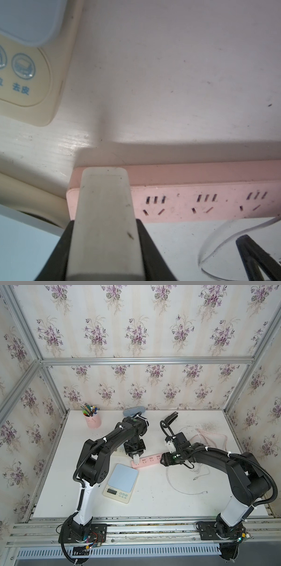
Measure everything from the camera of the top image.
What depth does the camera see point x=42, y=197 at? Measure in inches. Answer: around 5.1 in
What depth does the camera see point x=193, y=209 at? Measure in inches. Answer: around 6.1 in
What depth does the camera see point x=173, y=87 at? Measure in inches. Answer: around 4.7 in
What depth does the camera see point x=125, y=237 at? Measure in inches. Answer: around 2.7 in
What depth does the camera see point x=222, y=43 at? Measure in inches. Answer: around 4.4 in
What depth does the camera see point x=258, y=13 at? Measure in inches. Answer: around 4.3 in
